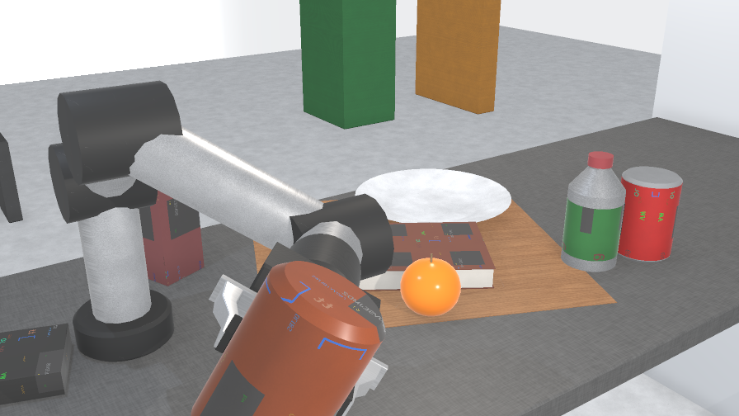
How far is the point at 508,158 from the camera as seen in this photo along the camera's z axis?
4.458ft

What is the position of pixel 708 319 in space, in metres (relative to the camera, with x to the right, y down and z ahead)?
(0.383, 0.125, 0.834)

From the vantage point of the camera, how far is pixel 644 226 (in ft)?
3.088

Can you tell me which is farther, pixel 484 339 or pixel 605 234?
pixel 605 234

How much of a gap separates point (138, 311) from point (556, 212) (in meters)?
0.638

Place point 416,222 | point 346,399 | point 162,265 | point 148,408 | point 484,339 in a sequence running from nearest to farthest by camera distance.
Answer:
point 346,399, point 148,408, point 484,339, point 162,265, point 416,222

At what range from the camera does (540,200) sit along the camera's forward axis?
3.827ft

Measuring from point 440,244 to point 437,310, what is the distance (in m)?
0.153

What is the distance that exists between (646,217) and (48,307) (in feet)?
2.413

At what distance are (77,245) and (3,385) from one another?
1.912 metres

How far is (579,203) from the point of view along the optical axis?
0.916 m

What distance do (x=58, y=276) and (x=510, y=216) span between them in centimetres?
63.2

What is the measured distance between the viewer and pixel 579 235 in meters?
0.929

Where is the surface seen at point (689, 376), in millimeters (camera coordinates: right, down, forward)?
(733, 387, 1694)

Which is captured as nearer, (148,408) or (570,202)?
(148,408)

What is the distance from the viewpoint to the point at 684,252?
3.247ft

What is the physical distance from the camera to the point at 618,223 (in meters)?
0.922

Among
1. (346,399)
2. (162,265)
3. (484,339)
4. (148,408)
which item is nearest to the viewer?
(346,399)

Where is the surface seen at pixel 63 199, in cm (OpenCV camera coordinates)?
(-29.2, -0.8, 70.5)

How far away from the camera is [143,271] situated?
0.764m

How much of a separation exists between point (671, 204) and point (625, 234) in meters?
0.069

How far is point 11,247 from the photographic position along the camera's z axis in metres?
2.474
